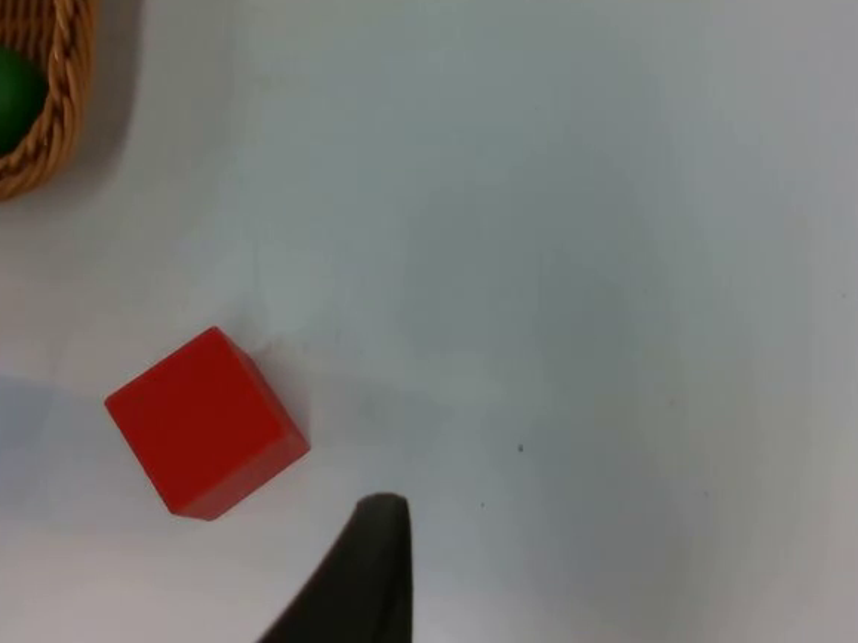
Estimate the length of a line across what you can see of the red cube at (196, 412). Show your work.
Physical size ~ 6.2 cm
Edges: (160, 360), (251, 492)
Apparent size = sqrt((251 - 160)**2 + (492 - 360)**2) = 160 px
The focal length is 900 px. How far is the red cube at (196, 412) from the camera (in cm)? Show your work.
Depth = focal length * physical size / apparent size = 900 * 6.2 / 160 = 34.9 cm
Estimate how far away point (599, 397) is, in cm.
37.1
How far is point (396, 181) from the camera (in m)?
0.402
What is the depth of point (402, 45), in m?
0.423
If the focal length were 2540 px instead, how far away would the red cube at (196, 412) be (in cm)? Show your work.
Depth = focal length * physical size / apparent size = 2540 * 6.2 / 160 = 98.4 cm
